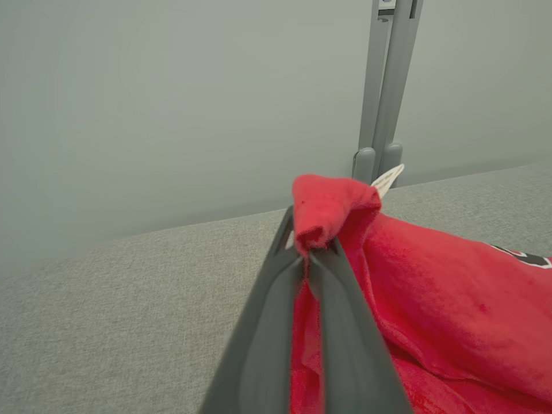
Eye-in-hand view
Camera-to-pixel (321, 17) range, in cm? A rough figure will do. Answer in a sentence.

It's 38 cm away.

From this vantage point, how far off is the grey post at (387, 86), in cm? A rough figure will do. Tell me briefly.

Roughly 46 cm.

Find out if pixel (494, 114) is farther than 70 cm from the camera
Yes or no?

No

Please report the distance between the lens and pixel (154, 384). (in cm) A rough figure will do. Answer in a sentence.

That's 18 cm.

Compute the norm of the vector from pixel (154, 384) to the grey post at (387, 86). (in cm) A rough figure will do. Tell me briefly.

Close to 50 cm.

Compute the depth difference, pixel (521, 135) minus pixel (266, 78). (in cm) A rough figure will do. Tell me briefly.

Roughly 13 cm.

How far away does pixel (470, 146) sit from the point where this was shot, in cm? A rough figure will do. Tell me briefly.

Maybe 56 cm.

